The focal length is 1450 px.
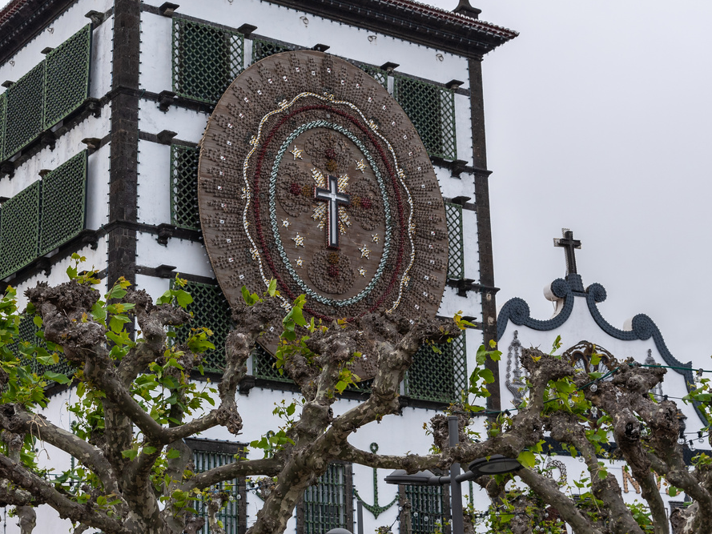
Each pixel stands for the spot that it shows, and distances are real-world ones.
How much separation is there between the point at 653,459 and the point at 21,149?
17.2 meters

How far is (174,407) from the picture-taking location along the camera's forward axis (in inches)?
665

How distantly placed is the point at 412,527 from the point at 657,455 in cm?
995

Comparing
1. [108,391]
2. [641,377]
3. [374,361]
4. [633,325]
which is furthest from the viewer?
[633,325]

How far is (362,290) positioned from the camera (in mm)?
29918

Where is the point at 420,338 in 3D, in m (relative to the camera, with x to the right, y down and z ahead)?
(0.72, 0.80, 16.32)

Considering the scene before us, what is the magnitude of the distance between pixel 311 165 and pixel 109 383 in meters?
15.6

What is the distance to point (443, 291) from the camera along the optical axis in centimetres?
3155

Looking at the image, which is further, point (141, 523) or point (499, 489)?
point (499, 489)

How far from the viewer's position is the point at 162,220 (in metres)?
27.9

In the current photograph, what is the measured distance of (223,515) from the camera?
1085 inches

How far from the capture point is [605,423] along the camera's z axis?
970 inches

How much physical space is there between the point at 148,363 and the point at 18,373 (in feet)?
8.94

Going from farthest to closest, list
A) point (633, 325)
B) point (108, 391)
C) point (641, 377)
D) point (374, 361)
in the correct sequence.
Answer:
point (633, 325), point (374, 361), point (641, 377), point (108, 391)

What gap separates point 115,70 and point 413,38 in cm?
785

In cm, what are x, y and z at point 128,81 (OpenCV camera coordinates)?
(-443, -362, 2806)

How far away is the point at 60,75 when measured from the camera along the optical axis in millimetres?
30258

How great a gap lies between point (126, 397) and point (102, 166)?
45.1 feet

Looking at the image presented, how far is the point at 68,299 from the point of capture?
14.8 meters

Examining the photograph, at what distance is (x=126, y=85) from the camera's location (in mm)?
27981

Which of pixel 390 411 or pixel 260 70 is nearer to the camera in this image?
pixel 390 411

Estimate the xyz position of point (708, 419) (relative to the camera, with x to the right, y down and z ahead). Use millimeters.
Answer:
(8183, 3530, 34232)
